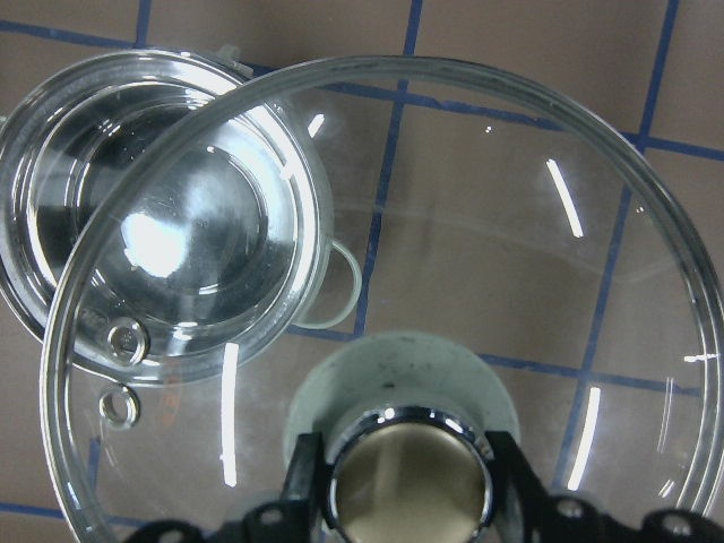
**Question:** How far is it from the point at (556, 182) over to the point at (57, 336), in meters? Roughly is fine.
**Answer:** Looks like 0.44 meters.

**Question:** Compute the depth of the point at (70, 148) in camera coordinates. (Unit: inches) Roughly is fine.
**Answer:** It's 16 inches away.

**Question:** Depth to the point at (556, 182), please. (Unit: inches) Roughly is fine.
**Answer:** Approximately 20 inches.

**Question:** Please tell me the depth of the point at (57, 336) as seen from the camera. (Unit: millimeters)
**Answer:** It's roughly 182 millimeters from the lens.

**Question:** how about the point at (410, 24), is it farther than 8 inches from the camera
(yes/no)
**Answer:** yes

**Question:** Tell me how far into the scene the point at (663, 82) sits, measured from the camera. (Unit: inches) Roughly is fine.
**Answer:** It's about 19 inches away.

